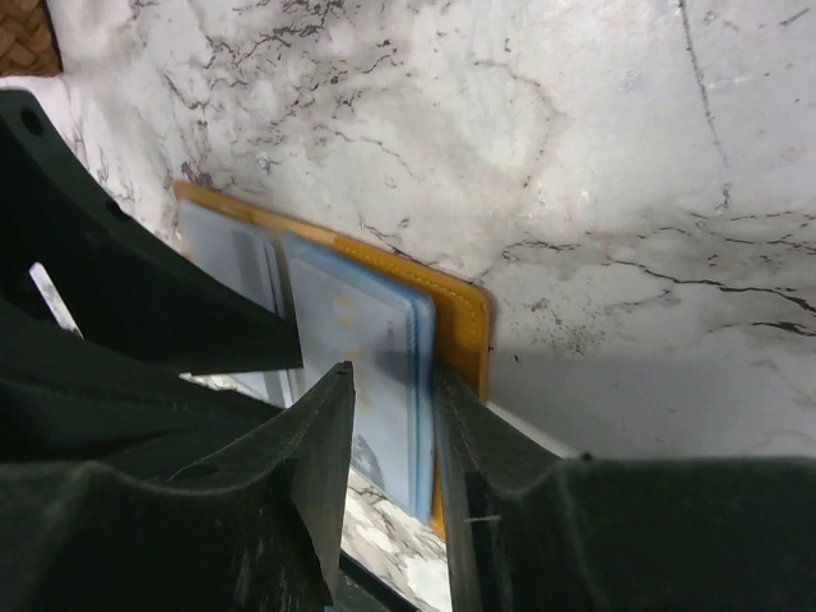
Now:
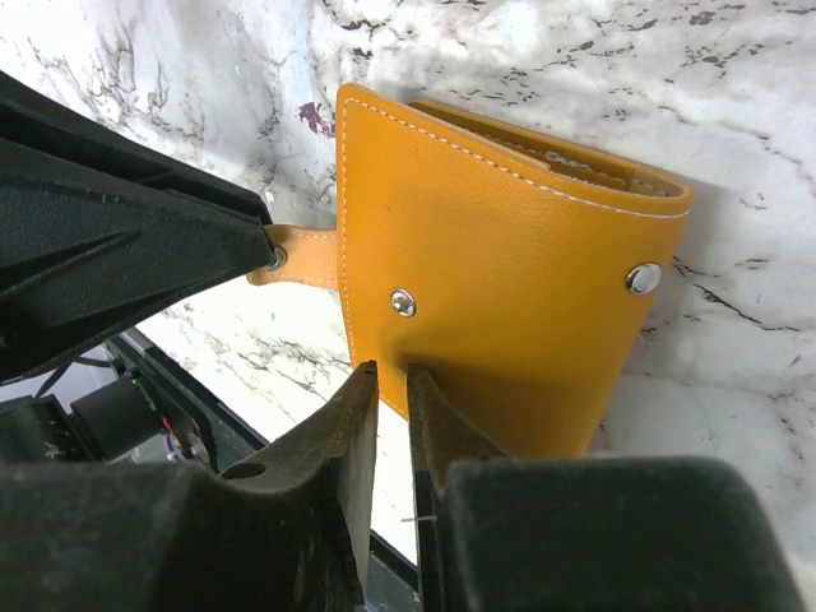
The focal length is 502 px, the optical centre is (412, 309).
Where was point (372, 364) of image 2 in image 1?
moved
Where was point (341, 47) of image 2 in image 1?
[191, 121]
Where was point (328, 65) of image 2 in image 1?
[188, 134]
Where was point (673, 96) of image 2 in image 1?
[339, 125]
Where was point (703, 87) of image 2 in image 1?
[348, 118]
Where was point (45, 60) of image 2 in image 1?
hidden
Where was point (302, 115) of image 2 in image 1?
[183, 171]
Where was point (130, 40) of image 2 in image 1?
[81, 133]
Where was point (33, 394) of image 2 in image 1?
hidden
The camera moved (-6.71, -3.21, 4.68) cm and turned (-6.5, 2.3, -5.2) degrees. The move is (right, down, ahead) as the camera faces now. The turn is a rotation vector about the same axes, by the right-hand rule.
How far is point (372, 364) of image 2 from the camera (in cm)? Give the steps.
Same point in image 1: it moved, so can't triangulate
Depth: about 15.2 cm
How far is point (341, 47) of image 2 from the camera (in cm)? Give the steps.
Same point in image 1: (191, 121)
Lens distortion: small
Without the rotation = (191, 121) rotated by (6.5, -2.3, 5.2) degrees = (176, 26)
Parallax in x = 176 - 341 = -165 px
Pixels from centre = 176 - 412 = -236 px
Depth = (focal length * move right - pixels from centre * move ahead) / parallax = (502 * (-6.71) - (-236) * 4.68) / (-165) = (-3368.42 - (-1104.48)) / (-165) = -2263.94 / (-165) = 13.7 cm
